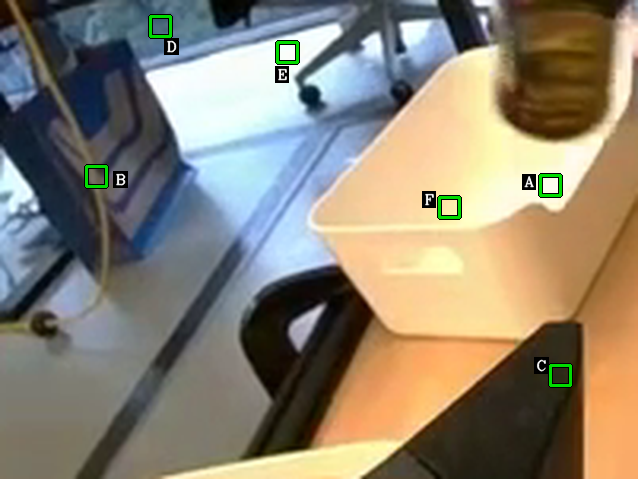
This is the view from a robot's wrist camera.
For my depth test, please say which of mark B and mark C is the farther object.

mark B

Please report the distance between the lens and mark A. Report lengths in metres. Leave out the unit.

0.64

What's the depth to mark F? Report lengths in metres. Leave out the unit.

0.66

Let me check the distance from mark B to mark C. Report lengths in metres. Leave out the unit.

2.85

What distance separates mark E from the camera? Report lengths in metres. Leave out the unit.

3.60

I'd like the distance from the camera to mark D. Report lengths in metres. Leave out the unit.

3.65

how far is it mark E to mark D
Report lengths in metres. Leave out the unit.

0.42

